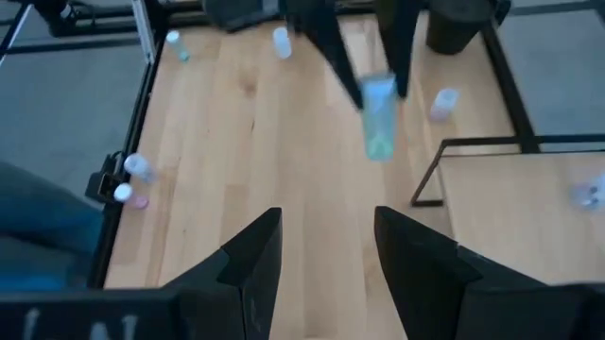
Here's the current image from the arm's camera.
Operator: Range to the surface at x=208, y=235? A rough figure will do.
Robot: 518 mm
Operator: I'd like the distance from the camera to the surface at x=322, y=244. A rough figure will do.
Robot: 494 mm
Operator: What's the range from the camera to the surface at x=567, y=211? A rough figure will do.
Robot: 340 mm
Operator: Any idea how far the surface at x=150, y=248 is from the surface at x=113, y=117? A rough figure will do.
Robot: 1433 mm
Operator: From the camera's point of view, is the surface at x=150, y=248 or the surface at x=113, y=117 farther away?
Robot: the surface at x=113, y=117
